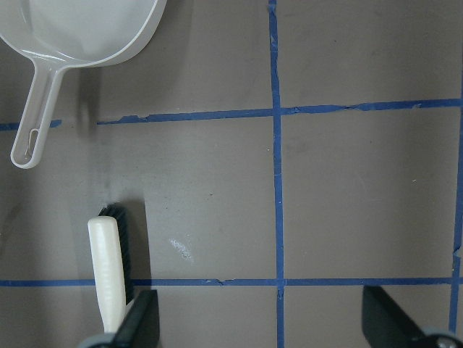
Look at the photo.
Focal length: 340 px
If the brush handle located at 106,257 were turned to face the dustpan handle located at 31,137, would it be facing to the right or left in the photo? left
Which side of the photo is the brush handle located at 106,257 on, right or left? left
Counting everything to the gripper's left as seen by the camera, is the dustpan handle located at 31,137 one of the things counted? yes
